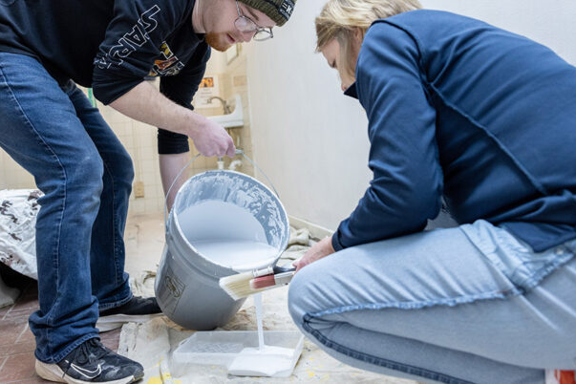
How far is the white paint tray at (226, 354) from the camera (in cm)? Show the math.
Edges: (171, 354), (301, 354)
Actual size ~ 32.8 cm
Size in pixels = 301 - 171 = 130 px
Focal length ~ 520 px
Depth = focal length * actual size / size in pixels = 520 * 32.8 / 130 = 131.2 cm
